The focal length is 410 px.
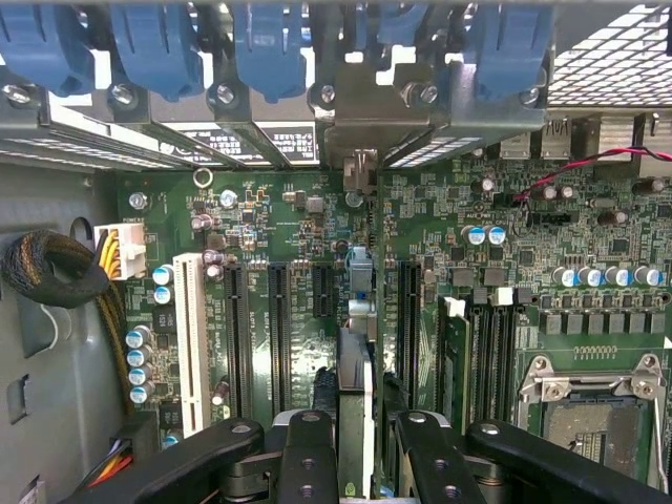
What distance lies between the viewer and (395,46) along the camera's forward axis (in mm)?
79

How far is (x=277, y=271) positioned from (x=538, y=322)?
0.130m

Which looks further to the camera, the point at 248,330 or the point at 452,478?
the point at 248,330

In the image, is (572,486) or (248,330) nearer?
(572,486)

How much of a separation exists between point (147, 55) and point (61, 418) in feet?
0.510

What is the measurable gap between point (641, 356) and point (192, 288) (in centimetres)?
22.2

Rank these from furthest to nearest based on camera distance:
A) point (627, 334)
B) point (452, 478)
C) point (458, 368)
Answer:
point (627, 334) > point (458, 368) > point (452, 478)

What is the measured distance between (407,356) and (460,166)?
0.094 meters

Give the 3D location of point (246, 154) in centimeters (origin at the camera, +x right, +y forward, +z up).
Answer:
(-3.5, 16.1, 4.0)

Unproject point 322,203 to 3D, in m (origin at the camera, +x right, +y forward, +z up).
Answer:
(-0.006, 0.191, 0.025)

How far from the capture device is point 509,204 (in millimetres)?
188

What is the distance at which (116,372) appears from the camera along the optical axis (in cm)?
19.9

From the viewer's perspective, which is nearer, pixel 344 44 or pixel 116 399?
pixel 344 44

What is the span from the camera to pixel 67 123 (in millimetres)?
88

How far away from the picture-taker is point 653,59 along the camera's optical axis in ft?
0.339

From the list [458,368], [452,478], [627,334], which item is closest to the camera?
[452,478]

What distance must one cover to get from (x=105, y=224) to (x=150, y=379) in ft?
0.254

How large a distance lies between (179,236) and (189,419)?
85 millimetres

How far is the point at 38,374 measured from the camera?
150 millimetres

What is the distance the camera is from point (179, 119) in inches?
3.36

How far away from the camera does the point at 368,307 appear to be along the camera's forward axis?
138 millimetres

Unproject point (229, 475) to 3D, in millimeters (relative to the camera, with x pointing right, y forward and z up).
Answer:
(-23, 90, -48)

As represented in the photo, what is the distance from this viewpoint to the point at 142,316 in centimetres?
19.7
